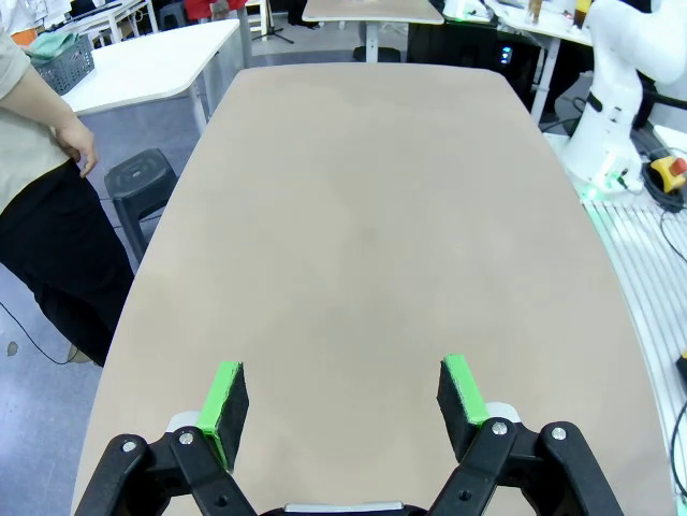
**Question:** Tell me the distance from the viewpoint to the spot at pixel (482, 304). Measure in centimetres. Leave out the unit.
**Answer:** 39.5

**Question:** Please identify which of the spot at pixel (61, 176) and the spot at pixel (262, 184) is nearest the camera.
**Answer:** spot at pixel (262, 184)

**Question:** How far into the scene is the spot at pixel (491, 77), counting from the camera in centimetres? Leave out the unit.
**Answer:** 75.0

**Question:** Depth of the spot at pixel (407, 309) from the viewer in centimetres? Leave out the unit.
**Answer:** 39.5

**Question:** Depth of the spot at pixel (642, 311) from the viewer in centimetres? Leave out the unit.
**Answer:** 53.3

